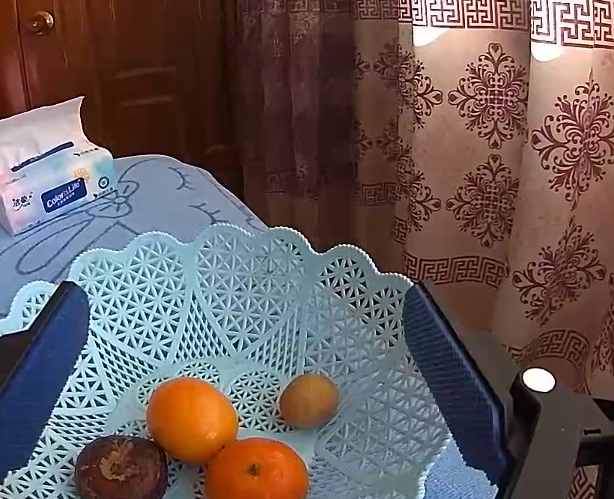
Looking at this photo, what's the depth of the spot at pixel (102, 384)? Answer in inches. Approx. 9 in.
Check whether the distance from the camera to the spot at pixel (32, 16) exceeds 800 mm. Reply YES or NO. YES.
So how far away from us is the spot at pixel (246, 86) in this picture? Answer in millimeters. Approx. 1054 mm.
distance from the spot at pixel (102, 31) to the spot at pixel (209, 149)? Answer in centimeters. Approx. 49 cm.
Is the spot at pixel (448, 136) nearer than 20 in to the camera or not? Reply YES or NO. NO.
